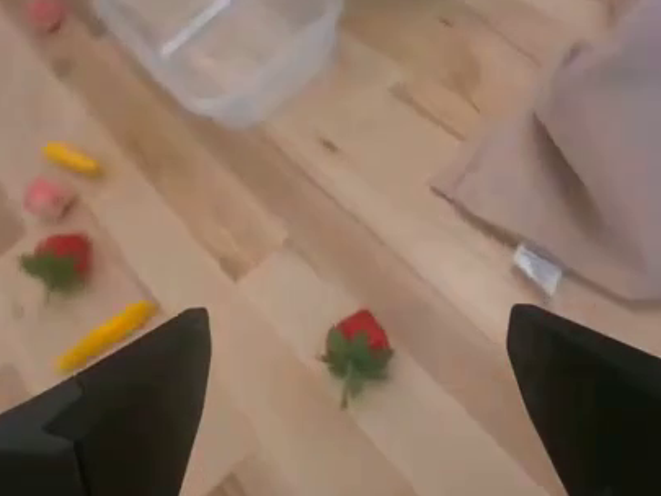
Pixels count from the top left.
Would you say the claw sits to the right of the beige cloth located at (652, 150)? Answer: No.
Toward which side of the frame must the beige cloth located at (652, 150) be moved to get to the strawberry located at (358, 341)? Say left or right. Answer: Left.
From the strawberry located at (358, 341), which vertical direction in the image leads to the beige cloth located at (652, 150)? Say up or down. Answer: Up.
